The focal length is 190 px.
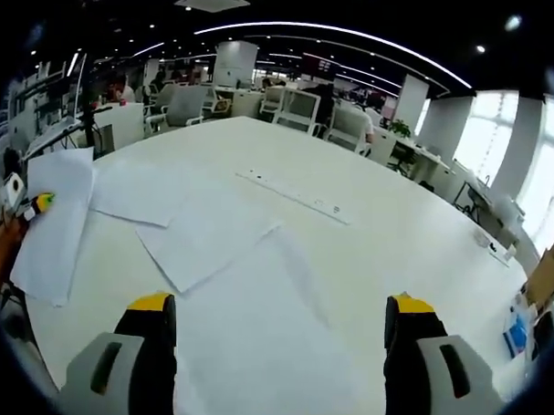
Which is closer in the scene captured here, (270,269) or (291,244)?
(270,269)

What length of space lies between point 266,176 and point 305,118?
1869 mm

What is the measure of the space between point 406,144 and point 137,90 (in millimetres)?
4843

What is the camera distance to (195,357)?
0.462 ft

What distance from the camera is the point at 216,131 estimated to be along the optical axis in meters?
0.72

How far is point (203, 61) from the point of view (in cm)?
457.0

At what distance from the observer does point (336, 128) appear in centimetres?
216.5

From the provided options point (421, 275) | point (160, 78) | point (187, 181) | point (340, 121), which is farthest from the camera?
point (160, 78)

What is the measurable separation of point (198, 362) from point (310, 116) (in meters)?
2.28

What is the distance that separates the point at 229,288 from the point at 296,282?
0.294 ft

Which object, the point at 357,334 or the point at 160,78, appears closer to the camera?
the point at 357,334

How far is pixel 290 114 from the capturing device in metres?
2.08

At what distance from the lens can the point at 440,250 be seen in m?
0.36

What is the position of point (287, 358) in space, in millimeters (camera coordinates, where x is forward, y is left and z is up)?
(160, -11, -163)

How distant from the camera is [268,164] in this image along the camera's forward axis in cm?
53.3

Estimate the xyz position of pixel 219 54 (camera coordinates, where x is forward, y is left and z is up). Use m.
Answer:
(4.480, 1.858, 4.919)

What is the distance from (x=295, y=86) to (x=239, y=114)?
1329 mm

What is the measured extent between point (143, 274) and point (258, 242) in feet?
0.59

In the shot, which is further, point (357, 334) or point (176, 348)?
point (357, 334)

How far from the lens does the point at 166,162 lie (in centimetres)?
45.0

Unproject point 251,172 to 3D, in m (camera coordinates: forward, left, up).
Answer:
(0.475, 0.064, 0.087)

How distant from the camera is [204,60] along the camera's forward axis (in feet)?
14.96

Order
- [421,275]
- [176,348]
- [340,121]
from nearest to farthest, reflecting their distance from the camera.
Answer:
[176,348] < [421,275] < [340,121]
